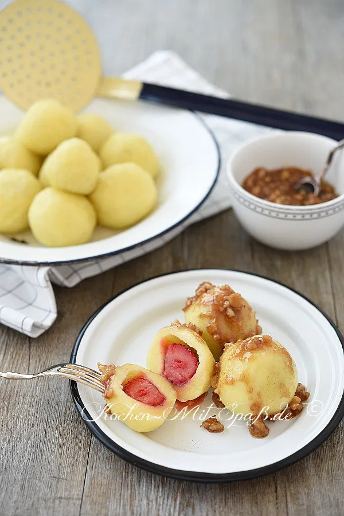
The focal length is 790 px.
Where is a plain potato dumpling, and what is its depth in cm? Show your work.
Location: (124, 195)
Edge pixels: (99, 223), (145, 171)
Span in the image = sqrt((145 - 99)^2 + (223 - 171)^2) = 69 px
Real span: about 5.9 cm
Distance from the camera = focal length * real span / span in the image = 790 * 5.9 / 69 = 67.6 cm
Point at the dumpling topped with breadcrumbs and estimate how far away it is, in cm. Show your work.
Location: (256, 376)
Edge pixels: (217, 386), (296, 366)
Span in the image = sqrt((296 - 217)^2 + (386 - 366)^2) = 81 px
Real span: about 5.4 cm
Distance from the camera = focal length * real span / span in the image = 790 * 5.4 / 81 = 52.7 cm
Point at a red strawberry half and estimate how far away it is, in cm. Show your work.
Location: (144, 391)
Edge pixels: (126, 383), (163, 401)
Span in the image = sqrt((163 - 126)^2 + (401 - 383)^2) = 41 px
Real span: about 2.7 cm
Distance from the camera = focal length * real span / span in the image = 790 * 2.7 / 41 = 52.0 cm
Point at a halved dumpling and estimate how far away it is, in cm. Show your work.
Location: (182, 359)
Edge pixels: (165, 327), (199, 395)
Span in the image = sqrt((199 - 165)^2 + (395 - 327)^2) = 76 px
Real span: about 5.2 cm
Distance from the camera = focal length * real span / span in the image = 790 * 5.2 / 76 = 54.1 cm
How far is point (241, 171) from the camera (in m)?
0.712
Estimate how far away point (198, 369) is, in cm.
53.5
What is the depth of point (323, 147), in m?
0.712
